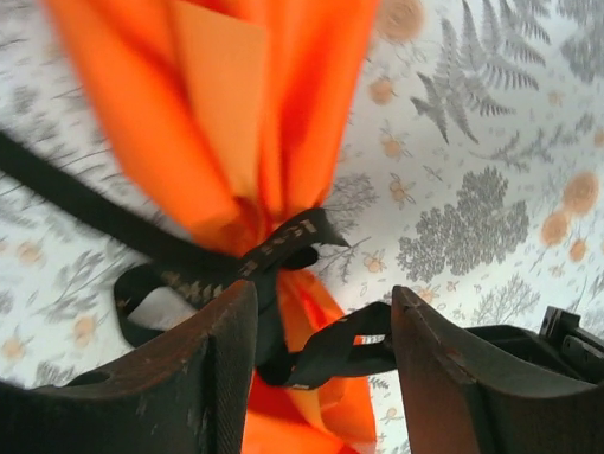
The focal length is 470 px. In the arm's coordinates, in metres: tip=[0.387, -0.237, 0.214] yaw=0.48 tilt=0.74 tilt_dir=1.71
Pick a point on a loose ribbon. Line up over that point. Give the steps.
Loose ribbon: at (341, 346)
Going straight down, the gripper lands at: (256, 224)
Error right in the picture ≈ 0.037 m
Error up in the picture ≈ -0.062 m
Picture right, in the arm's axes = (cos(yaw), sin(yaw)) = (cos(0.48), sin(0.48)) = (0.887, 0.462)
Picture up, in the arm's axes = (-sin(yaw), cos(yaw)) = (-0.462, 0.887)
Move = error right * picture right + error up * picture up = 0.037 * (0.887, 0.462) + (-0.062) * (-0.462, 0.887) = (0.061, -0.038) m
Goal = tip + move = (0.387, -0.237) + (0.061, -0.038) = (0.448, -0.275) m
Length of the move = sqrt(0.061^2 + (-0.038)^2) = 0.072 m
Lined up before the move (within 0.02 m)? 0.072 >= 0.02, so no
